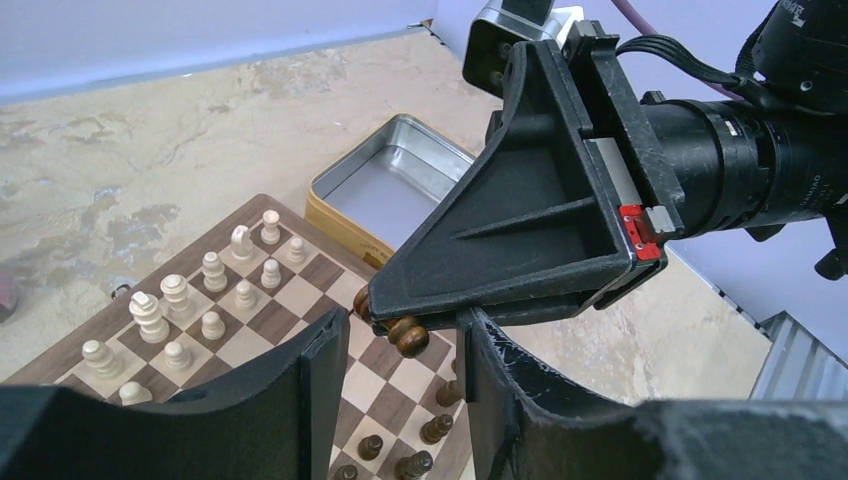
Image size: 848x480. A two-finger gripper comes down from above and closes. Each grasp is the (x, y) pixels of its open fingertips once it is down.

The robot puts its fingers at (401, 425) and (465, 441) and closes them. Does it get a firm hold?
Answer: Yes

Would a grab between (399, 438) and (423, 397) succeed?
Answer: No

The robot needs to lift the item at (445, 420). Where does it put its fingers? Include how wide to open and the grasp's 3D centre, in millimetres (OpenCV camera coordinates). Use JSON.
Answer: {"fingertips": [[408, 413], [459, 450]], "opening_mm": 47, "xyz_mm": [3, 141, 323]}

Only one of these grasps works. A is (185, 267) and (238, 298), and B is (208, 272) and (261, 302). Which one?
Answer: A

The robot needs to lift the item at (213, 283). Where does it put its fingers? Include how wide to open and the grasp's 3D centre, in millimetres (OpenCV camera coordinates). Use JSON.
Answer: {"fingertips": [[200, 288], [229, 270]], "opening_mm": 26, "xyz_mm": [-170, 28, 338]}

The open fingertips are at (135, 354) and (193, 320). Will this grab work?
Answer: No

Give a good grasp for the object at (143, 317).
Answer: [[122, 342], [173, 297]]

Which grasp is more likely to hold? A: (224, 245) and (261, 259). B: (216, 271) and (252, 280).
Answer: A

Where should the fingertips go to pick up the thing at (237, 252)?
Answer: [[219, 253], [266, 250]]

